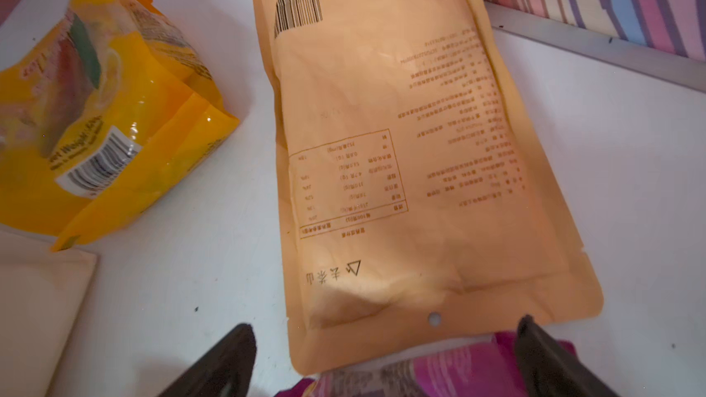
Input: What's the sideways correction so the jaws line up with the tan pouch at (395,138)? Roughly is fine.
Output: right: 0.01m
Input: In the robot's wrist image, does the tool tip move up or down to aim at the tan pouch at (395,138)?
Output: up
